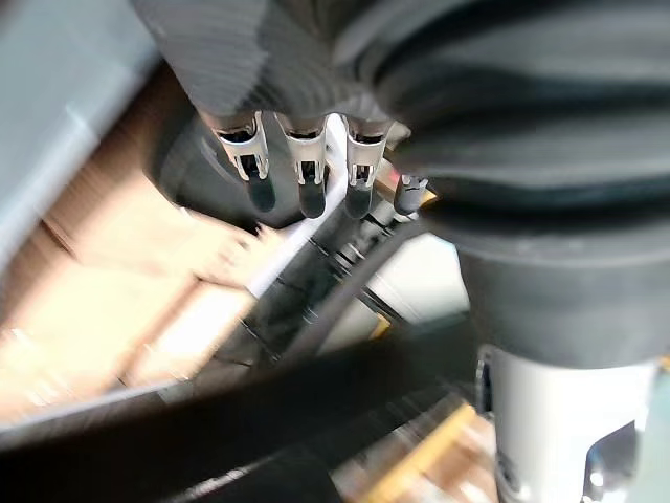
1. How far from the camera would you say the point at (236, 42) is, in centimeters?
6.7 centimeters
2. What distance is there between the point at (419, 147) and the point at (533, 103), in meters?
0.021 meters
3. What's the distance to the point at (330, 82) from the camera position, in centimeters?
7.6 centimeters
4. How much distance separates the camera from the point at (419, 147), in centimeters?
6.3 centimeters
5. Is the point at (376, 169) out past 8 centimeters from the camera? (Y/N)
Y
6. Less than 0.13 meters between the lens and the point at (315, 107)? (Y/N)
Y
